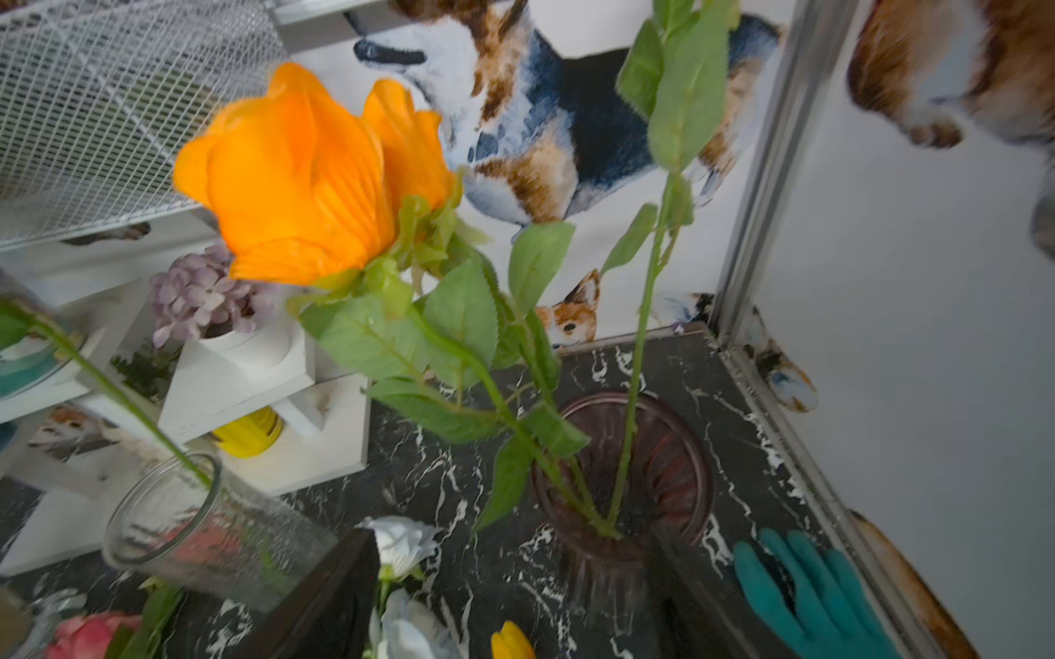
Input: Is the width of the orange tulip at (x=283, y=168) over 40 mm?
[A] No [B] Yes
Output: [B]
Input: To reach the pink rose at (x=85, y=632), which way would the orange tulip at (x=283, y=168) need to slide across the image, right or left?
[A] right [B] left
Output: [B]
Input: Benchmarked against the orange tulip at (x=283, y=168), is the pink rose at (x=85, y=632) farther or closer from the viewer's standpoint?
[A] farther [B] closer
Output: [A]
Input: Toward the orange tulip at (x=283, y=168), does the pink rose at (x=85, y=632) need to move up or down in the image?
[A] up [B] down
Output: [A]
